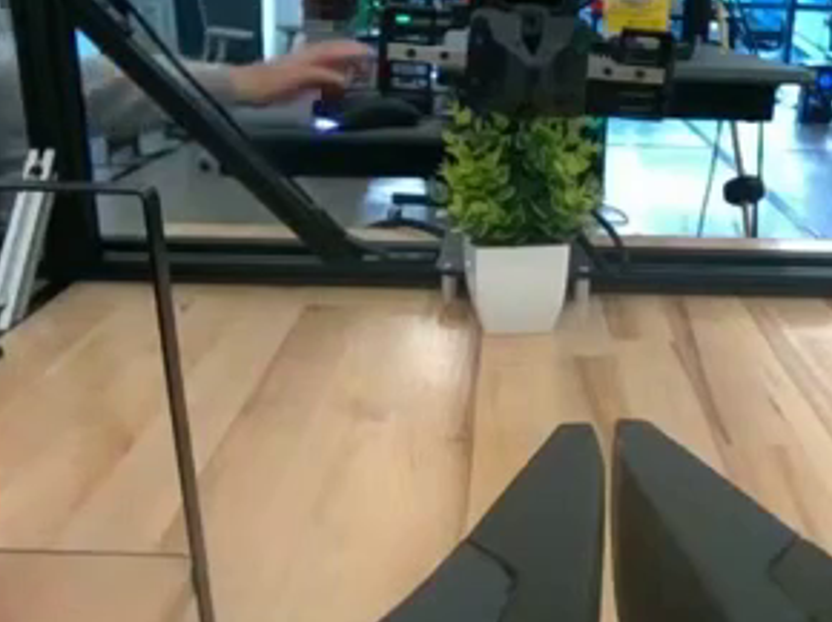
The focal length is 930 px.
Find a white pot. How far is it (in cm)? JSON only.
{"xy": [520, 290], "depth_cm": 68.1}
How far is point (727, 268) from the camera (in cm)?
82.8
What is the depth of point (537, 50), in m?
0.563
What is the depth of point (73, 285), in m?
0.762
